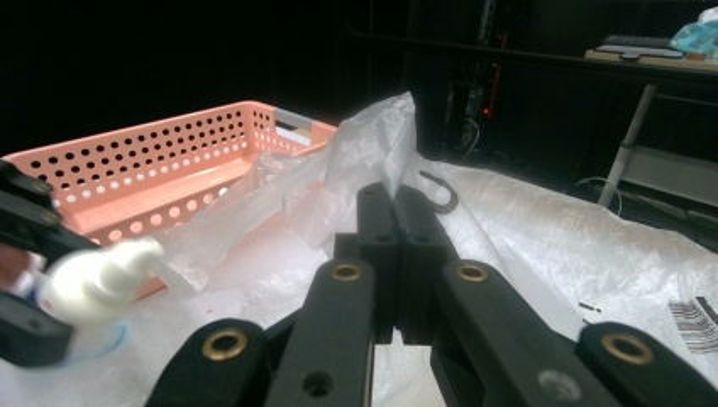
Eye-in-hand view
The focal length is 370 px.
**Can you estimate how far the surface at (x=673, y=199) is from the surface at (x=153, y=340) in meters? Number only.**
1.70

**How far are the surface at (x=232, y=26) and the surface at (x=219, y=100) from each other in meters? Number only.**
0.26

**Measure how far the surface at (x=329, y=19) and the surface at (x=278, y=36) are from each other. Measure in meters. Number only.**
0.21

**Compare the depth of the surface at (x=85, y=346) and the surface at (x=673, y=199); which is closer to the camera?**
surface at (x=85, y=346)

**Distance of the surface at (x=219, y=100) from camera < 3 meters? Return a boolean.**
true

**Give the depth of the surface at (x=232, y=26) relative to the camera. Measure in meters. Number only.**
1.27

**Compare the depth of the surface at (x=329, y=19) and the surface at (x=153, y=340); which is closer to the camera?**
surface at (x=153, y=340)

